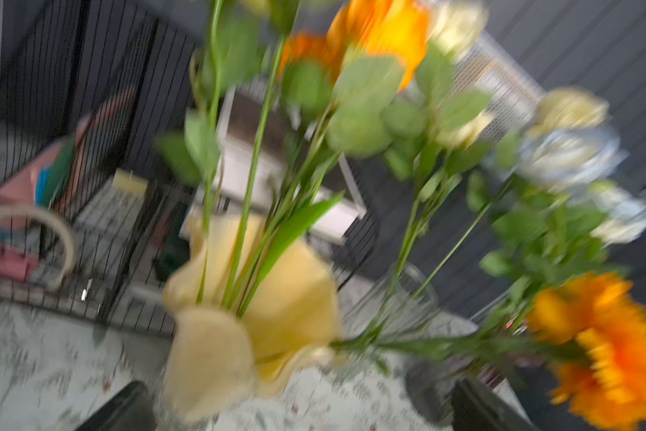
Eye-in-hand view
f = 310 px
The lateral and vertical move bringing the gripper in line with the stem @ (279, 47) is 0.014 m to the left and 0.088 m up.
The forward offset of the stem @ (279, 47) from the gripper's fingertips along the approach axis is 0.196 m.
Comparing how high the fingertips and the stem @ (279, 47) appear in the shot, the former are lower.
